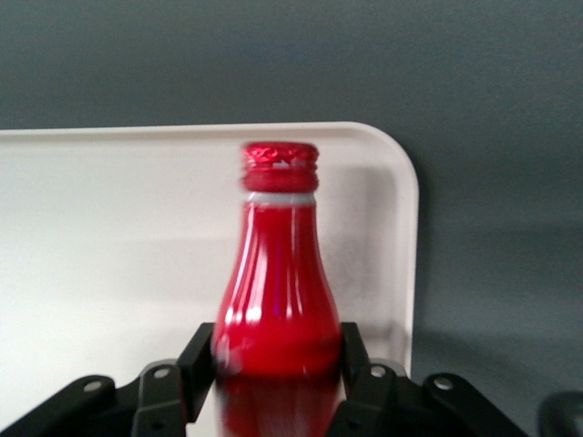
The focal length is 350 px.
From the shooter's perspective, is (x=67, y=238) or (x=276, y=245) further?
(x=67, y=238)

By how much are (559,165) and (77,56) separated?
0.934 ft

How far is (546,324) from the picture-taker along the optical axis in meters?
0.168

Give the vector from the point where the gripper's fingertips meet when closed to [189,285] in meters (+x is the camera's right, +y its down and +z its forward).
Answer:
(-0.052, -0.015, 0.050)

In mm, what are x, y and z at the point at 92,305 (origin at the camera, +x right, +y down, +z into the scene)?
(-128, 54, 219)

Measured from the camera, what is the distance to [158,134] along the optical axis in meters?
0.206

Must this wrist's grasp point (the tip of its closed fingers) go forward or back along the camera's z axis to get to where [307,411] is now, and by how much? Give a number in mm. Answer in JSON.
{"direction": "back", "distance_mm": 34}

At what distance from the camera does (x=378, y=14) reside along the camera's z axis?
0.609 feet

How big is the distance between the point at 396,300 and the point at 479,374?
0.178 ft

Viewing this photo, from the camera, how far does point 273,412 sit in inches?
4.70

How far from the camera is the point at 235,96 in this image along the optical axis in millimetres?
202

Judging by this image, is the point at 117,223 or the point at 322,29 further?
the point at 117,223

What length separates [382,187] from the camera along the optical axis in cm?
18.2

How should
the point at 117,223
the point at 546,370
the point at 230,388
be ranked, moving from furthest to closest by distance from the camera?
the point at 117,223 > the point at 546,370 > the point at 230,388

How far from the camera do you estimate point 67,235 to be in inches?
8.75

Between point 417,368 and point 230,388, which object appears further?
point 417,368

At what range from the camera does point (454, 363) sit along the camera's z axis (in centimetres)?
17.6

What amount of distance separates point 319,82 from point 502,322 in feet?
0.512

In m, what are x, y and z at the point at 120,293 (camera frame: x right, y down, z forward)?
(-0.107, 0.046, 0.214)

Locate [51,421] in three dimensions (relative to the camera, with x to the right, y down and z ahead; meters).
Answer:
(-0.061, 0.051, 0.087)

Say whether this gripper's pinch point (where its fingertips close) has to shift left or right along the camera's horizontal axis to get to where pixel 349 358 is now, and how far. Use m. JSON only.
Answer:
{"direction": "right", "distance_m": 0.028}

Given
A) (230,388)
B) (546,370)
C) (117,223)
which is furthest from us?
(117,223)

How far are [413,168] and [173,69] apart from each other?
15.2 centimetres

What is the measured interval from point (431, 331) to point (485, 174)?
84mm

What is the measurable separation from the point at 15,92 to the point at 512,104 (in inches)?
11.94

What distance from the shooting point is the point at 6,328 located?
0.764 ft

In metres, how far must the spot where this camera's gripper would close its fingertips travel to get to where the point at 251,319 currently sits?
0.040
